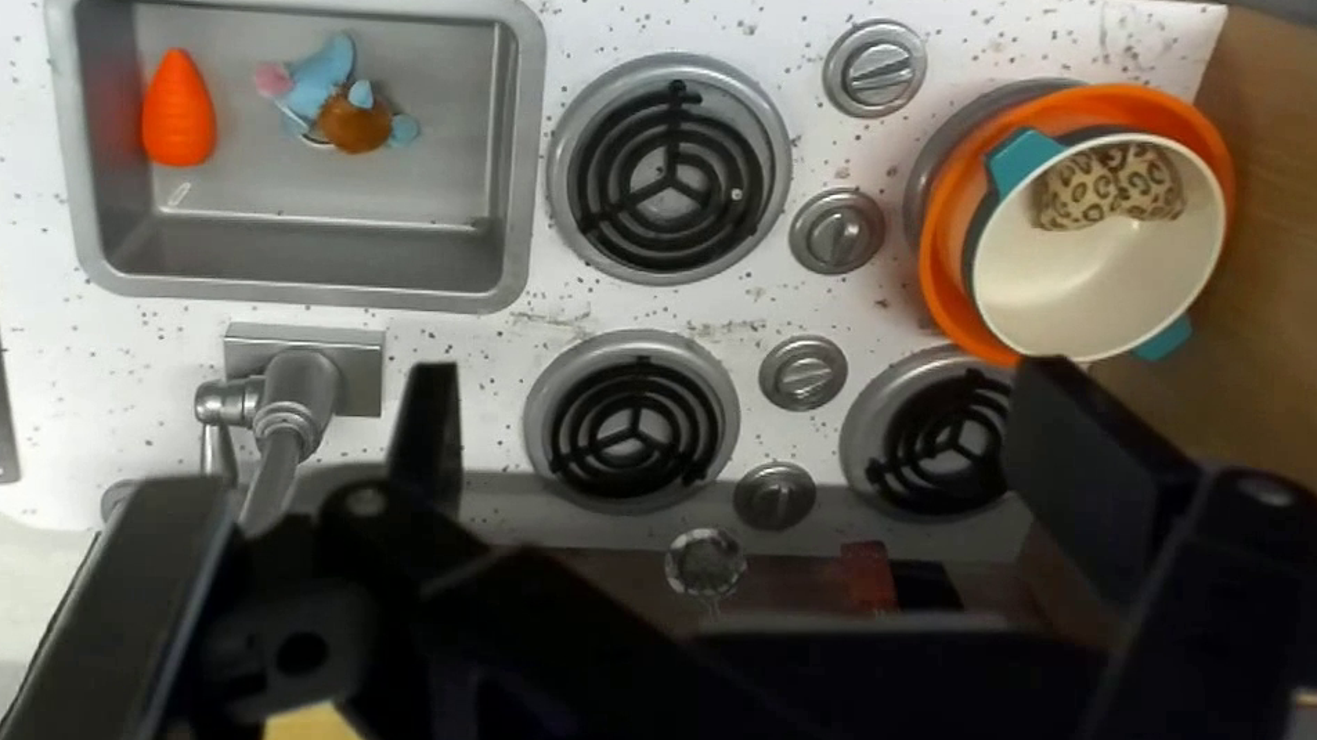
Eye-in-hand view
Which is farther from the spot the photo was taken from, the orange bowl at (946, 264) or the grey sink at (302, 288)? the grey sink
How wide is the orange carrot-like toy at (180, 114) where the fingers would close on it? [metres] 0.043 m
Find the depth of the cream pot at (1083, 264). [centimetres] 55.7 cm
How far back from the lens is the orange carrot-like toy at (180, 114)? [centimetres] 62.6 cm
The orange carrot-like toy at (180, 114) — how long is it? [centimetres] 7.4 cm
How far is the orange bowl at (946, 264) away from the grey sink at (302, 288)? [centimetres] 36.6 cm
